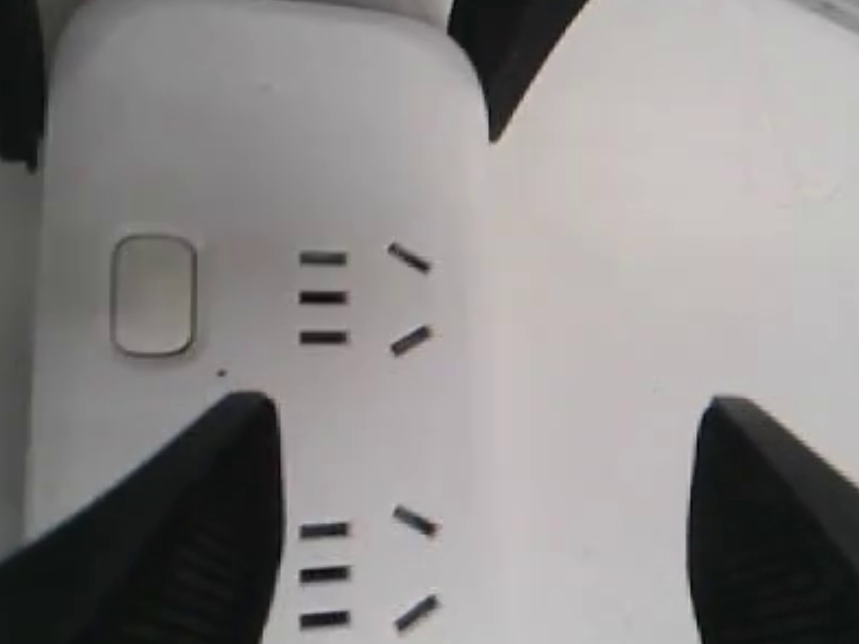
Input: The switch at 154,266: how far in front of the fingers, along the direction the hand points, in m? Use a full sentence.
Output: The along-axis distance from the fingertips to the switch at 154,266 works out to 0.047 m.
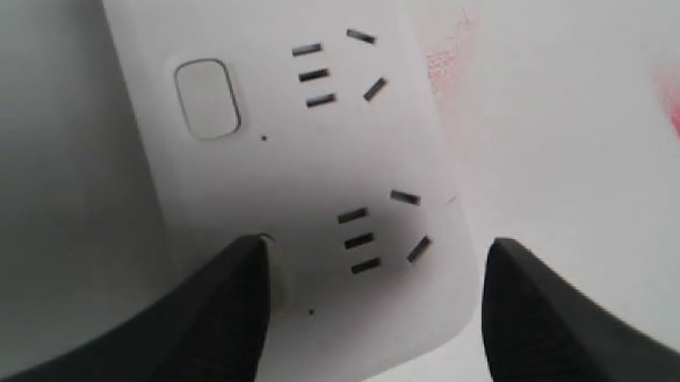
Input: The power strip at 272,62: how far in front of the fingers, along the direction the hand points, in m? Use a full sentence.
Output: The along-axis distance from the fingertips to the power strip at 272,62 works out to 0.031 m.
